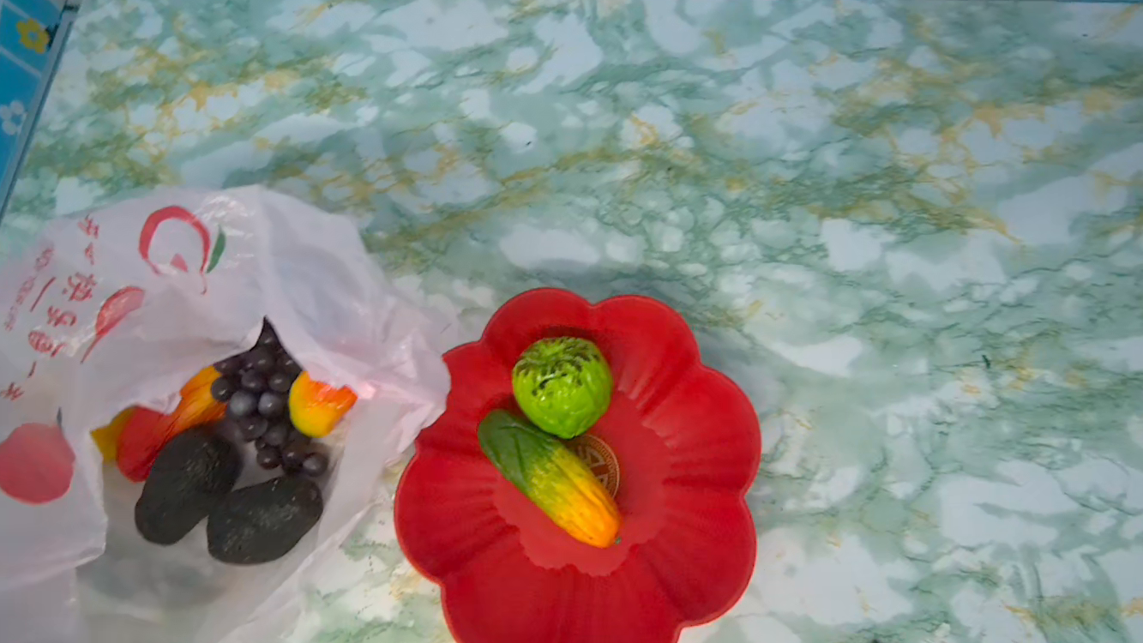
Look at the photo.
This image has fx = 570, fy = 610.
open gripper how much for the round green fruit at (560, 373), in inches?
I'd say 2.6 in.

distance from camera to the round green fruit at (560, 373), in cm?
38.7 cm.

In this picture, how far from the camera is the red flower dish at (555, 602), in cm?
Roughly 40.6 cm from the viewpoint.

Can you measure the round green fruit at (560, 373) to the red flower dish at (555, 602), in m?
Close to 0.154 m.

